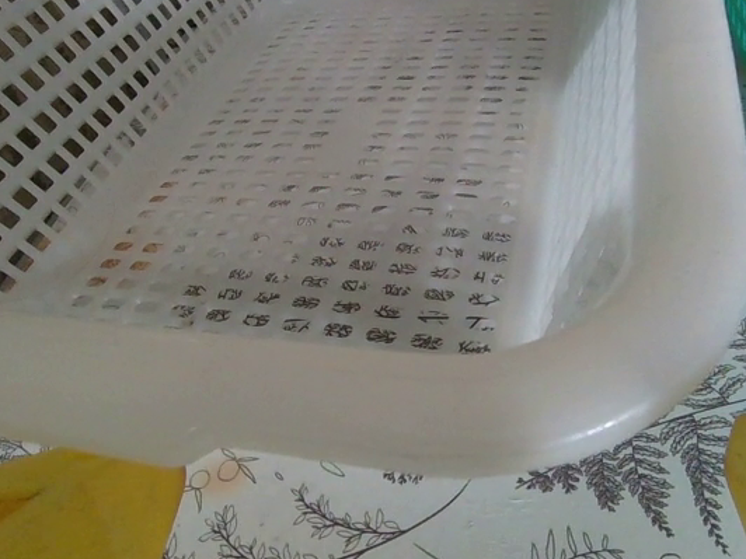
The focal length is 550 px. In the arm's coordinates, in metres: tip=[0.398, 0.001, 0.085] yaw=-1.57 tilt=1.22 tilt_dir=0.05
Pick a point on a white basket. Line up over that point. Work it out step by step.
White basket: pixel (410, 388)
Where the gripper would land: (488, 556)
Gap right in the picture ≈ 0.000 m
Gap up in the picture ≈ -0.009 m (measured parallel to the ground, though from here the point appears above the landing spot)
Picture right, in the arm's axes = (cos(yaw), sin(yaw)) = (cos(-1.57), sin(-1.57)) = (0.001, -1.000)
Picture up, in the arm's axes = (-sin(yaw), cos(yaw)) = (1.000, 0.001)
Move = gap right × picture right + gap up × picture up = 0.000 × (0.001, -1.000) + (-0.009) × (1.000, 0.001) = (-0.009, 0.000) m
New position = tip + move = (0.398, 0.001) + (-0.009, 0.000) = (0.389, 0.001) m
Distance to move = √((-0.009)² + 0.000²) = 0.009 m
Lined up already (within 0.02 m)? 0.009 < 0.02, so yes
